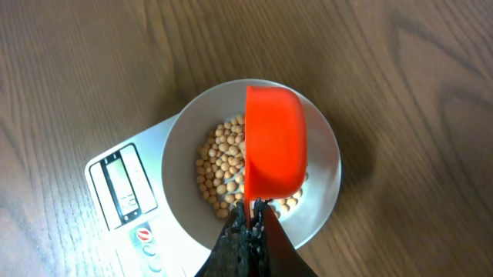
Q1. Which side of the photo is the white scale @ (158, 252) not on, right or left? Answer in JSON.
A1. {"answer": "right"}

Q2. To move the white scale @ (158, 252) farther from the middle of the picture, which way would it have to go, right or left? Answer in JSON.
A2. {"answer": "left"}

